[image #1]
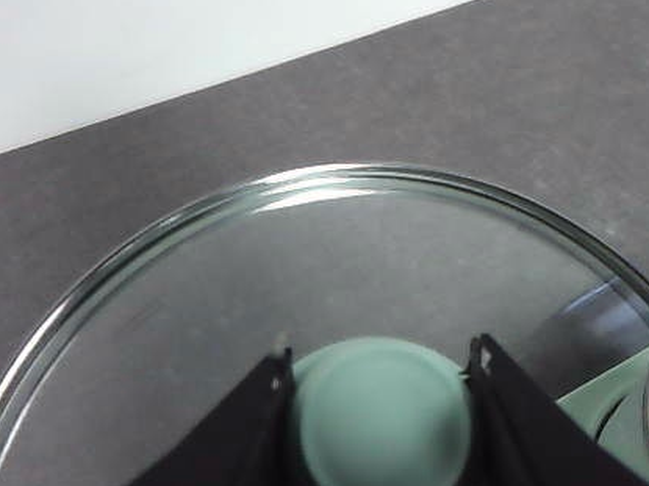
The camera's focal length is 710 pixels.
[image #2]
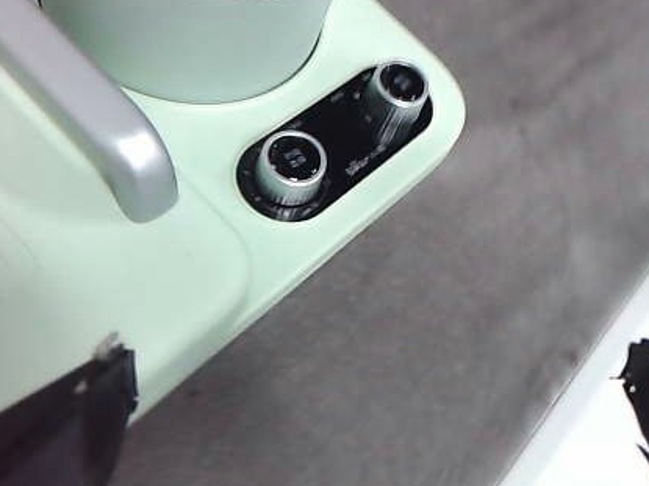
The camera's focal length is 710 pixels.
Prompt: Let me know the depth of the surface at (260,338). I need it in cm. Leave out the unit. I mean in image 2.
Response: 38.8

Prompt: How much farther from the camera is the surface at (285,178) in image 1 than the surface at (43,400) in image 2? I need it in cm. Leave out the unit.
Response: 6.4

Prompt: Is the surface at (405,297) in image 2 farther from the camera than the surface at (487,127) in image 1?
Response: no

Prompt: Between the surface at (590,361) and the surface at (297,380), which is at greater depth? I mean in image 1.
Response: surface at (590,361)

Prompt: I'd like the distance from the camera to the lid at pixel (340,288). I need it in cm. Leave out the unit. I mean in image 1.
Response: 47.6

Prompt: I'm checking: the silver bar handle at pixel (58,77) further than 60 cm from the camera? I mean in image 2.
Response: no

